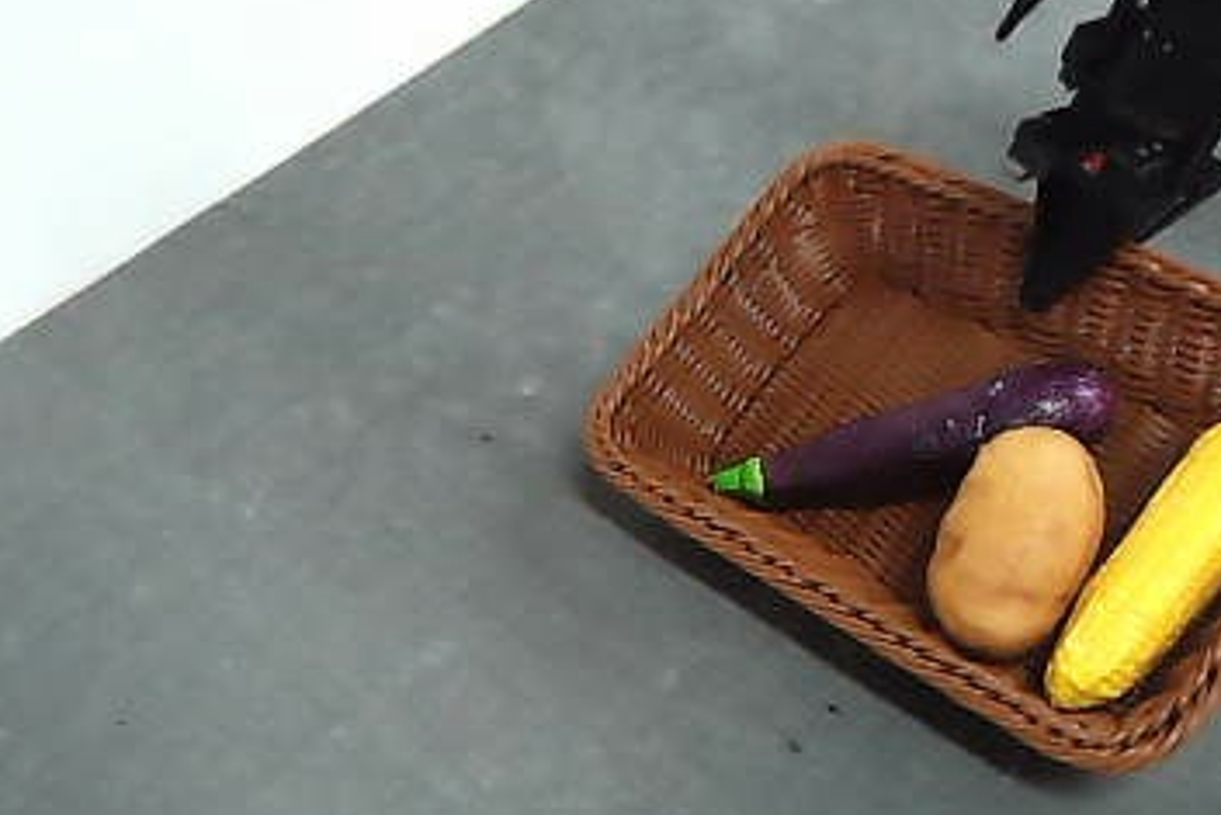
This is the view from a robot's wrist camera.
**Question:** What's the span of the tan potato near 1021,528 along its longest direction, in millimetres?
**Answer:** around 94 millimetres

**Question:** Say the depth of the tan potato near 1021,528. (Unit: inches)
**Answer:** It's about 23.2 inches away.

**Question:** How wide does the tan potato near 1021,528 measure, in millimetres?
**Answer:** That'd be about 55 millimetres.

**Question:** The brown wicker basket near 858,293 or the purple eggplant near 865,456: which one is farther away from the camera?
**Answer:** The brown wicker basket is farther.

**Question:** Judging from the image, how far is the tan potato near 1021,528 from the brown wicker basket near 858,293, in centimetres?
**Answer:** Just about 21.6 centimetres.

